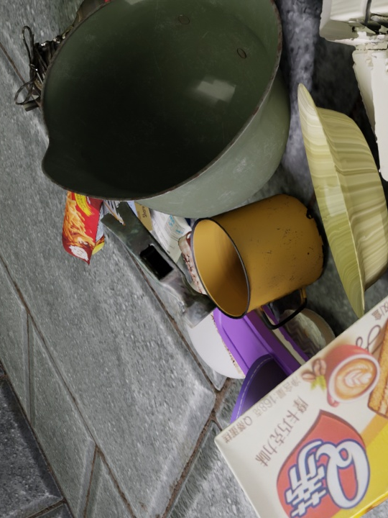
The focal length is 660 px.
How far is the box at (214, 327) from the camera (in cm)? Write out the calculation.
Edge pixels: (180, 238), (259, 358)
True span ~ 16.4 cm
Span in pixels = sqrt((259 - 180)**2 + (358 - 238)**2) = 144 px
Depth = focal length * true span / span in pixels = 660 * 16.4 / 144 = 75.2 cm
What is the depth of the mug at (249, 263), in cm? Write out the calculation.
Edge pixels: (197, 276), (321, 236)
True span ~ 12.5 cm
Span in pixels = sqrt((321 - 197)**2 + (276 - 236)**2) = 130 px
Depth = focal length * true span / span in pixels = 660 * 12.5 / 130 = 63.5 cm
